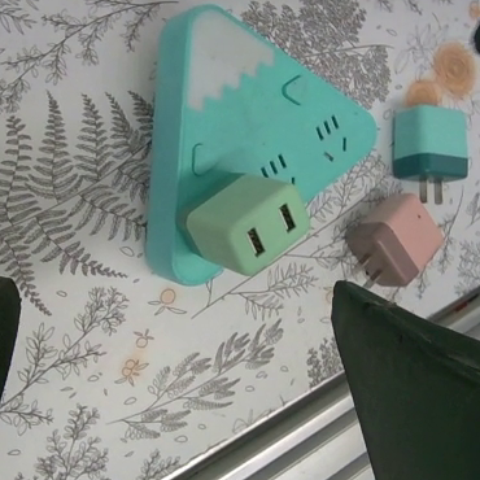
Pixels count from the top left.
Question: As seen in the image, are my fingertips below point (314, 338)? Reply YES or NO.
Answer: NO

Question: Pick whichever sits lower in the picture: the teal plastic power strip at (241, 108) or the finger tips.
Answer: The finger tips

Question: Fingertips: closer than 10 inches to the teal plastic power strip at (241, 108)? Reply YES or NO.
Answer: YES

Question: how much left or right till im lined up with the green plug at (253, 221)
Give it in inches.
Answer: Right by 1.3 inches

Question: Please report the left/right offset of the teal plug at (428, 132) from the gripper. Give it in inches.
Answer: Right by 6.2 inches

